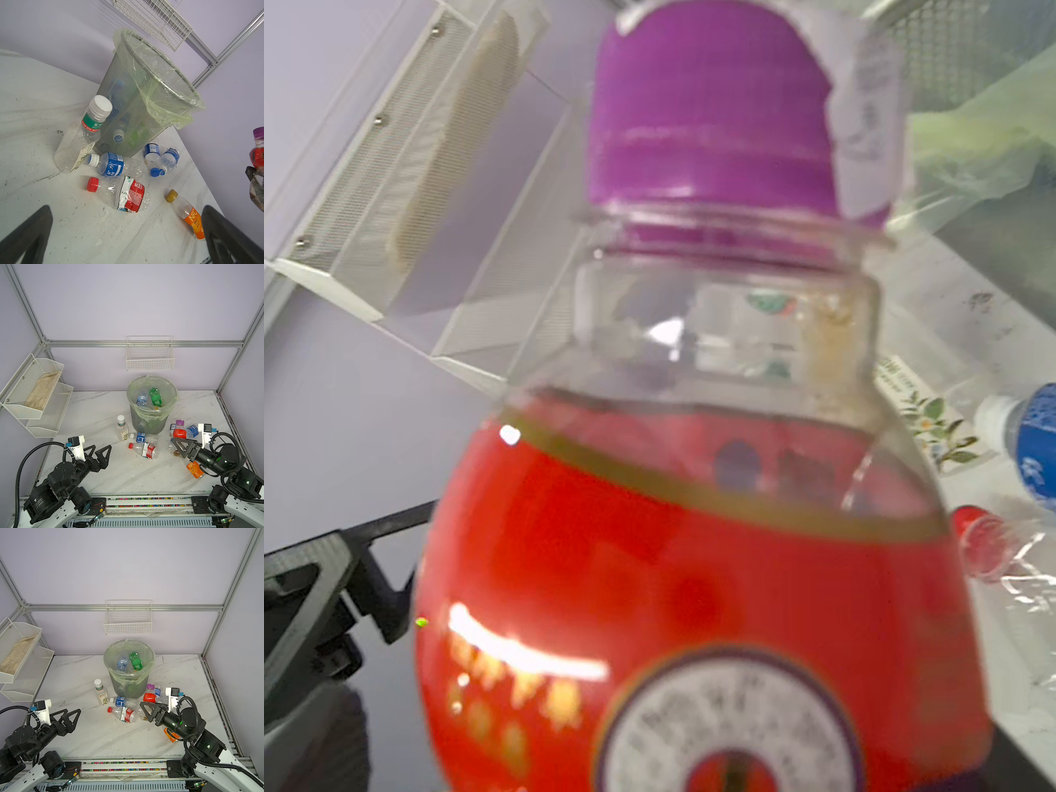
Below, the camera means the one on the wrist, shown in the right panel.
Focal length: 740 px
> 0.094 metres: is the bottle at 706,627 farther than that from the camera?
No.
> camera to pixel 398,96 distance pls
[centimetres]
Roughly 72.0 centimetres.
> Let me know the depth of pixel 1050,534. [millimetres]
It's roughly 361 millimetres from the lens.
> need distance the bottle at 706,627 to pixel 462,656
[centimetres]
roughly 2.1 centimetres
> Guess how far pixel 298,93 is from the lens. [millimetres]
Approximately 695 millimetres.
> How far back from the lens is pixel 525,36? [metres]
0.670 metres.
